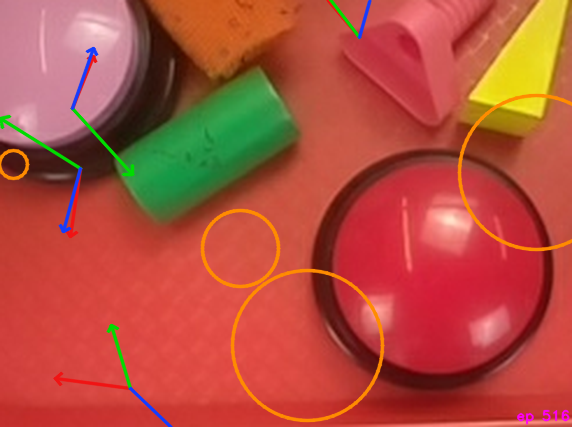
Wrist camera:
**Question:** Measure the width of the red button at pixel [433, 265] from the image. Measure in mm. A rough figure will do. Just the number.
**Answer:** 85

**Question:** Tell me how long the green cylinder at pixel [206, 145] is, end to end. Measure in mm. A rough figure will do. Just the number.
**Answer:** 62

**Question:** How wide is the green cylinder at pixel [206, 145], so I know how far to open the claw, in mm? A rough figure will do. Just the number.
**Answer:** 30

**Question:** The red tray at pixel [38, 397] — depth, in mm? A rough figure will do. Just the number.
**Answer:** 283

